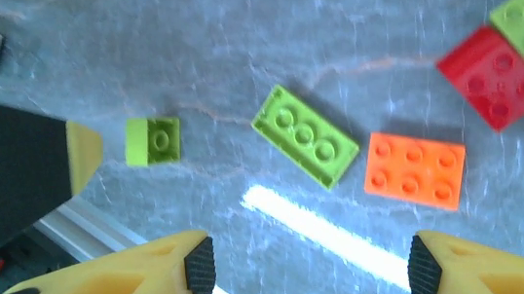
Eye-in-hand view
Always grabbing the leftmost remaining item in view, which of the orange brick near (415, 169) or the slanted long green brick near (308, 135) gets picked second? the orange brick
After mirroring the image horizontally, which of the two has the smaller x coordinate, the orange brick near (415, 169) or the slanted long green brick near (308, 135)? the orange brick
